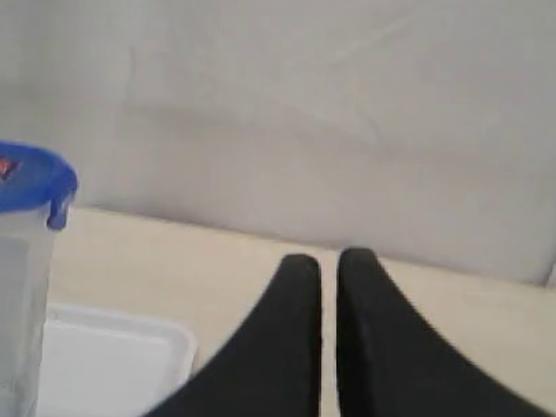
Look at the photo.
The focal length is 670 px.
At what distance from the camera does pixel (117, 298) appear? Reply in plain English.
It's 59.9 cm away.
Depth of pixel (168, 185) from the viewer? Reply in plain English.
Its depth is about 76.1 cm.
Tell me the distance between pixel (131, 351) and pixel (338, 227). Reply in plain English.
I get 30.4 cm.
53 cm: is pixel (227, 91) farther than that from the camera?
Yes
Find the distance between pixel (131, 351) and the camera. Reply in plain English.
Maybe 53.0 cm.
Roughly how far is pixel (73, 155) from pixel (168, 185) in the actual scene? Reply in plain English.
roughly 10.8 cm
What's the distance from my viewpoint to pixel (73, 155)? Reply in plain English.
Close to 75.4 cm.
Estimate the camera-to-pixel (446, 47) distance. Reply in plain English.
67.5 cm from the camera.
